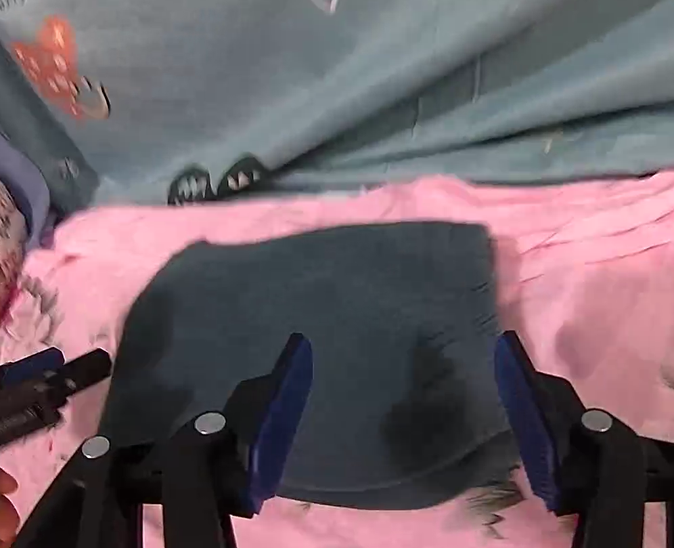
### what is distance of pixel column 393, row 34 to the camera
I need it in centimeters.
23.5

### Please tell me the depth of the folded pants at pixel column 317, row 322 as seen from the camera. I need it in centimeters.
21.4

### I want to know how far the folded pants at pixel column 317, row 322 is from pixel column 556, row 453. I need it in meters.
0.156

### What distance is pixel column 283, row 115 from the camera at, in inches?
12.1

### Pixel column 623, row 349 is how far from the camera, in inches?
6.5

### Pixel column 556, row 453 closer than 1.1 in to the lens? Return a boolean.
false

